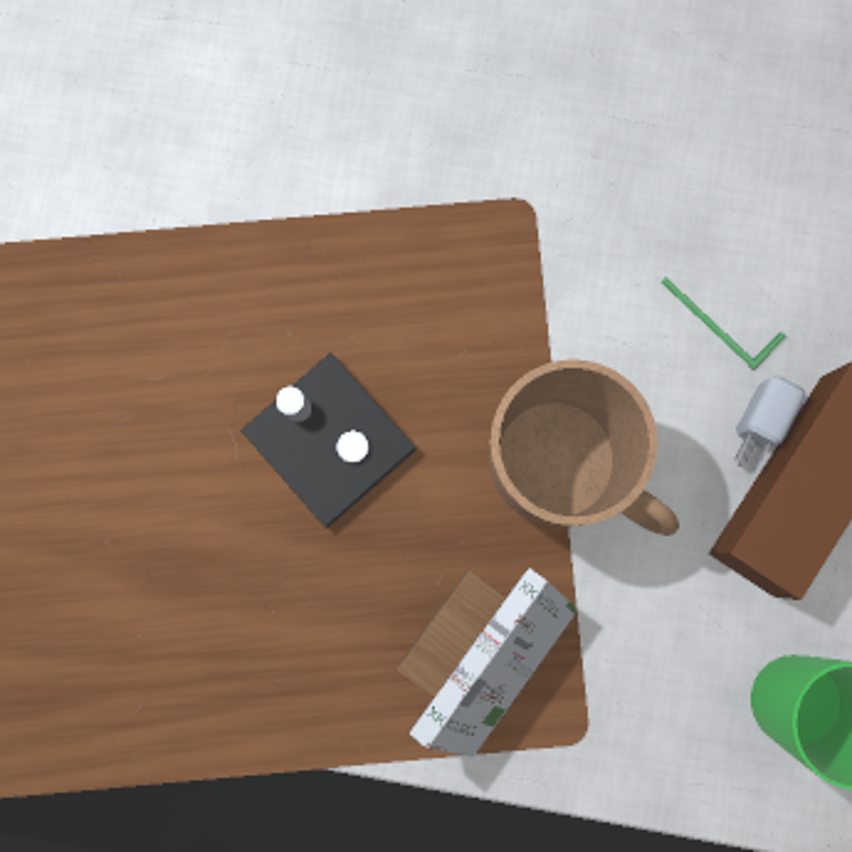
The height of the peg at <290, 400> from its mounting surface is 3.3 cm.
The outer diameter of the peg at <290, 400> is 1.6 cm.
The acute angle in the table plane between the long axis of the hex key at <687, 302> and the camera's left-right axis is 45 deg.
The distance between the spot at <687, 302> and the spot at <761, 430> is 9.9 cm.
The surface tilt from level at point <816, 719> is 1 deg.
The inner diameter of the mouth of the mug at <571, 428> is 8.0 cm.
